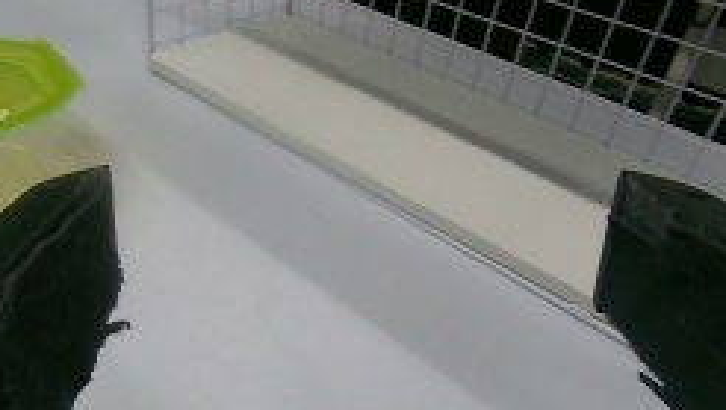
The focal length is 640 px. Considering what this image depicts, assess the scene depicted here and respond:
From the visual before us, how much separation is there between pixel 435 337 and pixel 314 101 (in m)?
0.202

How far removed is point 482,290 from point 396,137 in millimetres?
127

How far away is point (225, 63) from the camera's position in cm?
46.5

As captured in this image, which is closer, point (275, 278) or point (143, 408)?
point (143, 408)

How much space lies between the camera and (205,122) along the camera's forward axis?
41.7 centimetres

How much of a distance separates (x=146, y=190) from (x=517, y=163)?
227 millimetres

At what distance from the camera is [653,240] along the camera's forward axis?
8.2 centimetres

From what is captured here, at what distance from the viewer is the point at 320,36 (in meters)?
0.530

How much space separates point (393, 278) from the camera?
0.328 meters

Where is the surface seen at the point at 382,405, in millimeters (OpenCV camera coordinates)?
(7, 81, 266)

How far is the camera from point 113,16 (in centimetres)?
53.5

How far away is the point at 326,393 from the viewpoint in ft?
0.869

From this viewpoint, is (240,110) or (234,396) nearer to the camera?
(234,396)

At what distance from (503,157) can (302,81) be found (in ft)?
0.495

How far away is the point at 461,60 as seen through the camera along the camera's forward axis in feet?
1.818

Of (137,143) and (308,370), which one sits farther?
(137,143)

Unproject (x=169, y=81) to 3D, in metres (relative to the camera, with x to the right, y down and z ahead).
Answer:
(-0.142, -0.091, 0.455)

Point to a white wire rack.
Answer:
(588, 16)
